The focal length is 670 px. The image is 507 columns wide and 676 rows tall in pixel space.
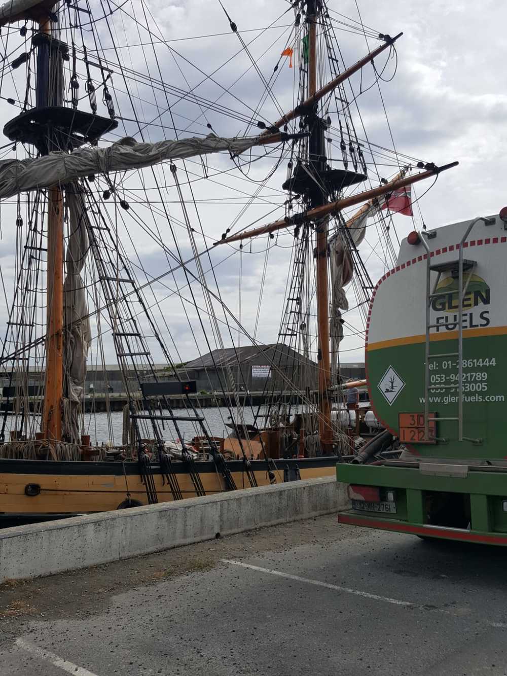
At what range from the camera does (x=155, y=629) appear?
16.5ft

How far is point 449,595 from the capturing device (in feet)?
19.4

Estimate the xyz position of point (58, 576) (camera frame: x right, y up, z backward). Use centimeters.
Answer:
(-184, -225, -633)

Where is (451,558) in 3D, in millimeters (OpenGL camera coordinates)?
(2136, -2374, -7242)

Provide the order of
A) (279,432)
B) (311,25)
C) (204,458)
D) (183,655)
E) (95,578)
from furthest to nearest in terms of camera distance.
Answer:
(311,25), (279,432), (204,458), (95,578), (183,655)

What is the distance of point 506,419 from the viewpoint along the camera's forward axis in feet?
20.0

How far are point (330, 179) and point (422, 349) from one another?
17.5 meters

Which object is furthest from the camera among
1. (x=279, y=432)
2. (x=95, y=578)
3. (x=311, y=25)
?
(x=311, y=25)

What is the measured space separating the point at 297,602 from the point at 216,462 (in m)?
7.67

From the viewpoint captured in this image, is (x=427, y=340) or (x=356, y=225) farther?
(x=356, y=225)

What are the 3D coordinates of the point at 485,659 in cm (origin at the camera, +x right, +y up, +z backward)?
(156, -216, -451)

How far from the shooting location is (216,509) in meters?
7.92

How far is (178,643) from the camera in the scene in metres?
4.77

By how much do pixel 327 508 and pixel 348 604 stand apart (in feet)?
12.1

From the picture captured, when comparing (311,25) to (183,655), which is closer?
(183,655)

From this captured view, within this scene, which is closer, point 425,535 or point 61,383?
point 425,535

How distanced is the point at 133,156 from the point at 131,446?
5.93 m

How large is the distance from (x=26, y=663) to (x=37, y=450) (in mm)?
8520

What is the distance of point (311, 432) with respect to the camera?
18.9 meters

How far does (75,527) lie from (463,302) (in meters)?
4.33

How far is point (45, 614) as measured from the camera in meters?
5.36

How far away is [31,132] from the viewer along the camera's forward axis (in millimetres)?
15258

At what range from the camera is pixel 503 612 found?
5453 millimetres
